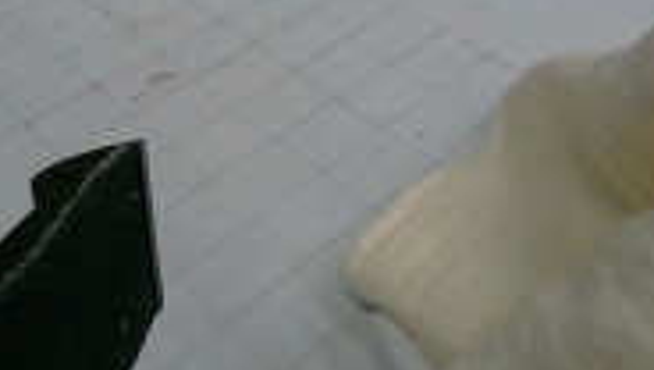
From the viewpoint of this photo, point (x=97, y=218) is 0.088 metres away.
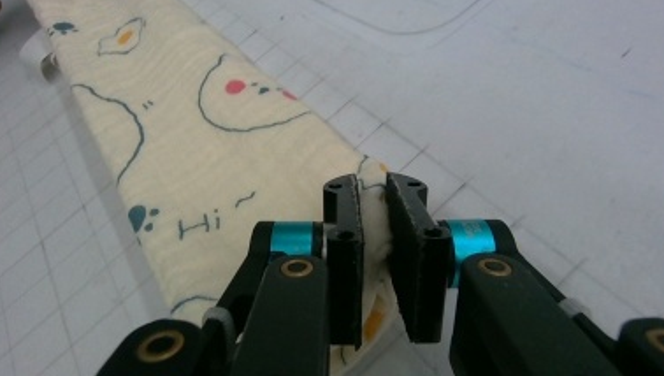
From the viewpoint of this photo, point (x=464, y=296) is 0.068 metres away.
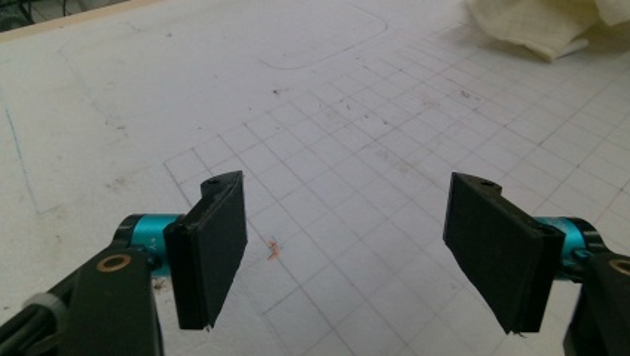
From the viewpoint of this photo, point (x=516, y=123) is 0.227 metres away.
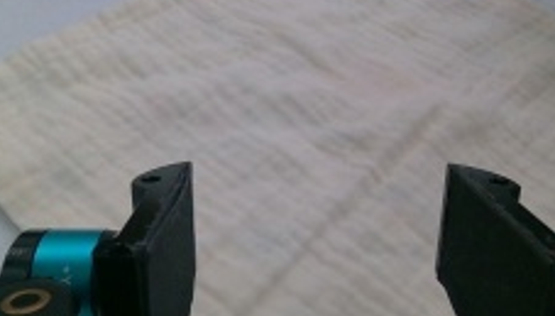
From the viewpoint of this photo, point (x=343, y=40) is 0.274 metres away.
